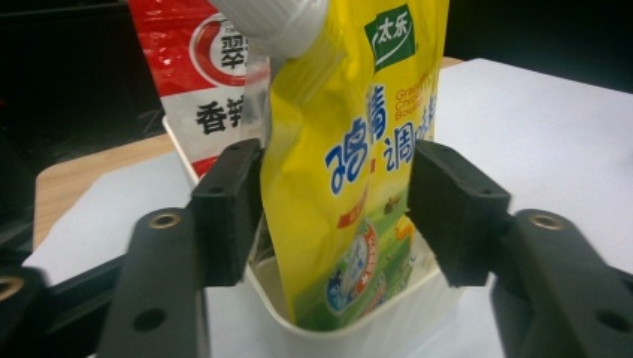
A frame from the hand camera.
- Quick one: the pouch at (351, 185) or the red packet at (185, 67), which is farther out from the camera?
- The red packet is the more distant one.
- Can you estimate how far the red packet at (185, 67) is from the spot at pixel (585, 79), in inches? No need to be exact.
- 30 inches
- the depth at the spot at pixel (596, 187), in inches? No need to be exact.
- Maybe 13 inches.
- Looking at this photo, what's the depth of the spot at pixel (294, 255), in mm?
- Roughly 102 millimetres from the viewpoint.
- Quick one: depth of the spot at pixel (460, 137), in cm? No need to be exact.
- Depth: 42 centimetres.
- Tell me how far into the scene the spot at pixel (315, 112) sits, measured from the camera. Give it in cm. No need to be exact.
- The depth is 10 centimetres.
